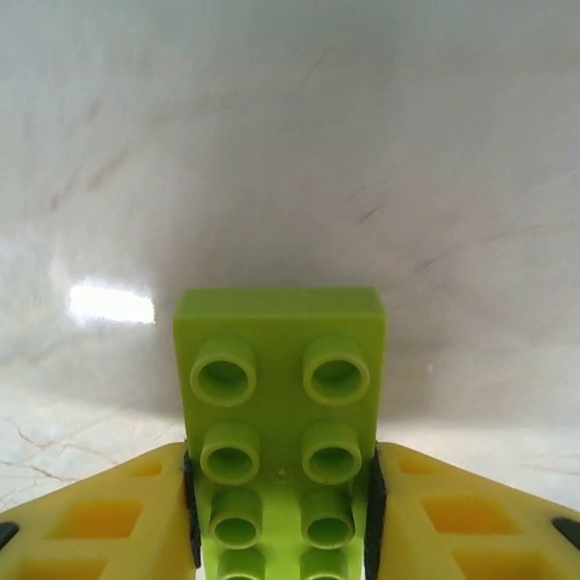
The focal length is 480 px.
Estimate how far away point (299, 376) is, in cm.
7.6
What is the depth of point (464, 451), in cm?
10.6
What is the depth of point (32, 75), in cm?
7.8
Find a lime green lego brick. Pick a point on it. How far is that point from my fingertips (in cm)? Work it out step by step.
Where the fingertips would meet: pixel (281, 470), depth ≈ 9.3 cm
Lime green lego brick: pixel (280, 367), depth ≈ 7.5 cm
Ahead = object depth - fingertip depth = 7.5 - 9.3 = -1.8 cm
Right of the fingertips ≈ 0.0 cm
Down from the fingertips ≈ -2.3 cm
Total distance = √(ahead² + right² + down²) = √((-1.8)² + 0.0² + (-2.3)²) = 2.9 cm
